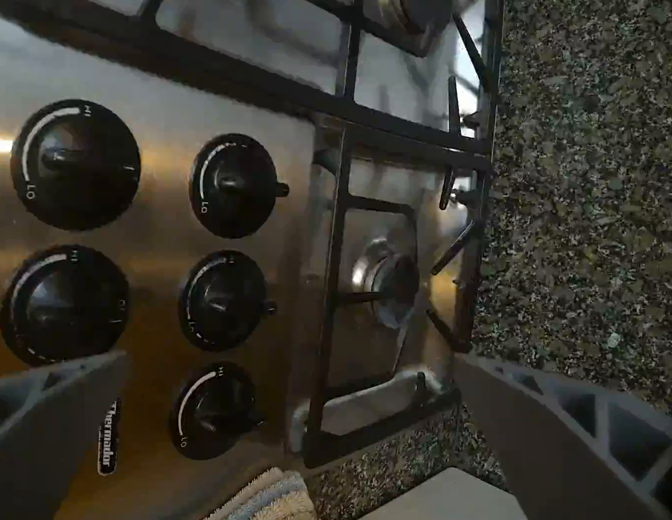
| the spot at pixel (514, 465) depth value | 9.4 centimetres |
| camera range to the spot at pixel (278, 227) | 34.1 centimetres |
| front-most of the spot at pixel (661, 288), the spot at pixel (191, 308) | the spot at pixel (191, 308) |
| measured depth of the spot at pixel (208, 34) | 28.0 centimetres |
